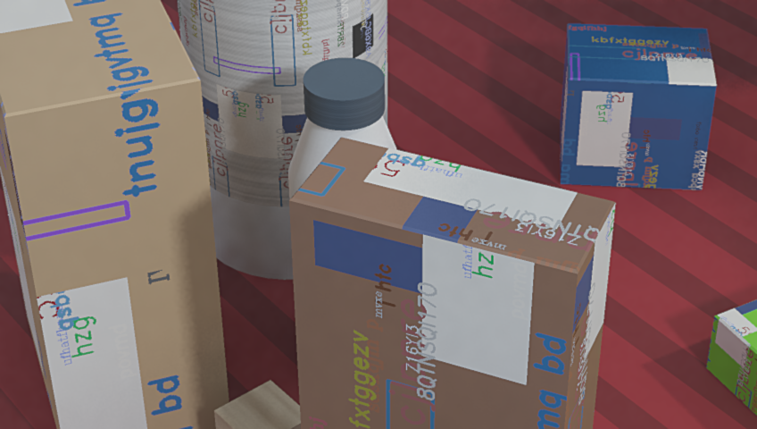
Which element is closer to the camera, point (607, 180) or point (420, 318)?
point (420, 318)

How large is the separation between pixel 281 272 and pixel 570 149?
0.499ft

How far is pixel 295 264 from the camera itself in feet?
1.571

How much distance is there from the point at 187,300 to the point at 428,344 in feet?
0.425

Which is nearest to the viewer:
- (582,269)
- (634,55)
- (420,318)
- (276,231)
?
(582,269)

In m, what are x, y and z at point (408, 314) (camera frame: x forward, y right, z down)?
(0.471, 0.009, 0.030)

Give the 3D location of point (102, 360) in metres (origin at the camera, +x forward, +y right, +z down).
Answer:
(0.574, -0.102, 0.054)

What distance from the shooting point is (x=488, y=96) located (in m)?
0.812

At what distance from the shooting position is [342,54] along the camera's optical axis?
63.2 centimetres

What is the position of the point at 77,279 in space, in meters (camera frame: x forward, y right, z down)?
(0.549, -0.106, 0.023)

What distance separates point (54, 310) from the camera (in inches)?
21.80

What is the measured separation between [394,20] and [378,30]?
9.20 inches

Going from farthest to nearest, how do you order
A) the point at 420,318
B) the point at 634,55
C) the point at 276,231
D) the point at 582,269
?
the point at 634,55
the point at 276,231
the point at 420,318
the point at 582,269

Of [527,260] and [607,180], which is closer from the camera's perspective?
[527,260]

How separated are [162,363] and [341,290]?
0.435ft

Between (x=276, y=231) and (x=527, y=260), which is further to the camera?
(x=276, y=231)

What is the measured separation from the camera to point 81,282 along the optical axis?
55.1 cm

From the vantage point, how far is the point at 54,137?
1.685 feet

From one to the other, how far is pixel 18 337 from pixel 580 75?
27.7 cm

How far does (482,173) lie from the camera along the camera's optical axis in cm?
47.4

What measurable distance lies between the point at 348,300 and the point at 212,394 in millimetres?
143

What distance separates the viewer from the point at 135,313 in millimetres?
567

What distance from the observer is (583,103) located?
719 mm
